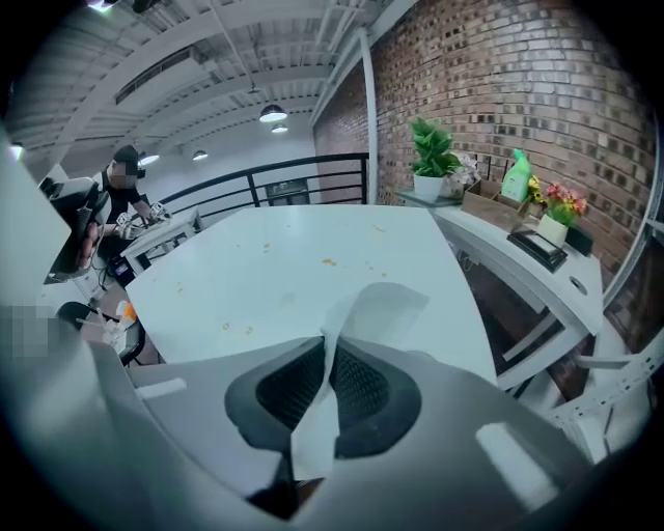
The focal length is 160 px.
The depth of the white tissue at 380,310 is 157 mm.
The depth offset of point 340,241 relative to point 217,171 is -4102 mm.
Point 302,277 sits 241 mm from the camera.
